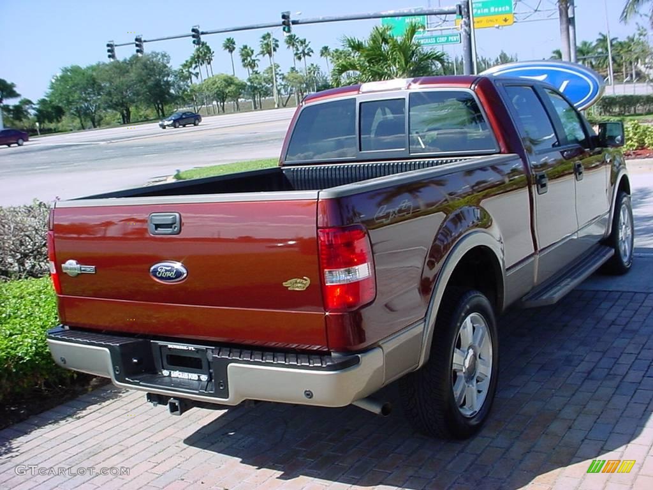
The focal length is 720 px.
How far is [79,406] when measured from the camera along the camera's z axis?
5023 millimetres

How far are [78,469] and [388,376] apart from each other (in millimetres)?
1974

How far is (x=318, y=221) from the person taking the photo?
3.01m

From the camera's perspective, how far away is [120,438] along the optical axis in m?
4.42

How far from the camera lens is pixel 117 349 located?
3586mm

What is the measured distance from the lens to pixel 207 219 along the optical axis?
328 cm

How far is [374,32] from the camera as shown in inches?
707

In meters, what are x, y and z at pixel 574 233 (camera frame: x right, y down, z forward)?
(1.87, -0.09, 5.42)

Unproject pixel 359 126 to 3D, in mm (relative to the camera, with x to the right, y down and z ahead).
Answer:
(239, -862, 5254)

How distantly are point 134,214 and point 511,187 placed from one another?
7.36 ft

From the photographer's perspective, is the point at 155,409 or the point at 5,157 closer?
the point at 155,409

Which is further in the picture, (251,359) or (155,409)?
(155,409)

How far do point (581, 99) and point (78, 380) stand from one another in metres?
10.9

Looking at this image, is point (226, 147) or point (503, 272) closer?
point (503, 272)

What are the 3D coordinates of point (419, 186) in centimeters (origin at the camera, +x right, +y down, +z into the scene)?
(45, -28, 352)

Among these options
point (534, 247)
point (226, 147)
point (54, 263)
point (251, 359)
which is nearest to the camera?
point (251, 359)

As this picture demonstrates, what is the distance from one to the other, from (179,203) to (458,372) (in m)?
1.74

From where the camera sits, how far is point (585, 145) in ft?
19.1

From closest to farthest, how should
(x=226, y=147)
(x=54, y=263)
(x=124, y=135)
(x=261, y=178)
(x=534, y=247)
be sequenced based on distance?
(x=54, y=263), (x=534, y=247), (x=261, y=178), (x=226, y=147), (x=124, y=135)

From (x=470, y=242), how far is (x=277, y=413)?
1.70 metres

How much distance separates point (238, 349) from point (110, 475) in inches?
49.2

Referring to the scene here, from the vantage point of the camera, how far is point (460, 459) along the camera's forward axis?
375cm

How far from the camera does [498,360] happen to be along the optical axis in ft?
14.1
